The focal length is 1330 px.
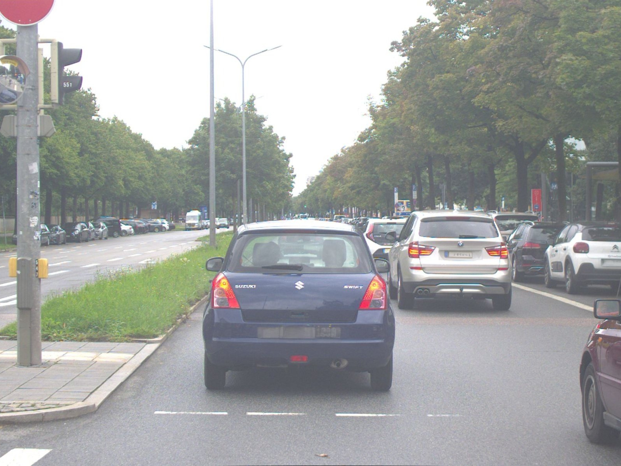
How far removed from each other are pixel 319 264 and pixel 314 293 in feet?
0.88

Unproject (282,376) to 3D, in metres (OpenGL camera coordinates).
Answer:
(-0.23, -1.18, -11.09)

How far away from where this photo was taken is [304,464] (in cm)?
836

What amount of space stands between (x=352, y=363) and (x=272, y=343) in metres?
0.67

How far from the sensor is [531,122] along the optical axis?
4295 centimetres

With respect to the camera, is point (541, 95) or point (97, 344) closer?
point (97, 344)

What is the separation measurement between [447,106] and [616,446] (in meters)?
42.0

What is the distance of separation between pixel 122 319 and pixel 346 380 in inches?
217

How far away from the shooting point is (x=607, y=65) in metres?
27.1

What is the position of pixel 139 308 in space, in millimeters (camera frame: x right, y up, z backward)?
(-2137, -940, -16650)

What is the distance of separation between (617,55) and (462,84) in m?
19.4

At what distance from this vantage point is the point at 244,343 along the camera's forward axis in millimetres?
10807

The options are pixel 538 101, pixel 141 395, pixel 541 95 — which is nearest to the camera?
pixel 141 395

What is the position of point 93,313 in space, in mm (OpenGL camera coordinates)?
(-2622, -974, -16123)

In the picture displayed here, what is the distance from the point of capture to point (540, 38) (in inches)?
1409

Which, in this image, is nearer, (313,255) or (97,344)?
(313,255)

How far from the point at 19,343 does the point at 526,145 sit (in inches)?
1427

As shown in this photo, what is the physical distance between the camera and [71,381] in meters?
12.0

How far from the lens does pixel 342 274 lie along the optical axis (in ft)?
35.9

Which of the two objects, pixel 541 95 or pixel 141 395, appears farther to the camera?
pixel 541 95

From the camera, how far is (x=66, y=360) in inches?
531

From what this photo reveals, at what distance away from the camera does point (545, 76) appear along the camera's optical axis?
33353 mm

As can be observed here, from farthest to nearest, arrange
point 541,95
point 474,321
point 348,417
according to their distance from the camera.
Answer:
point 541,95
point 474,321
point 348,417
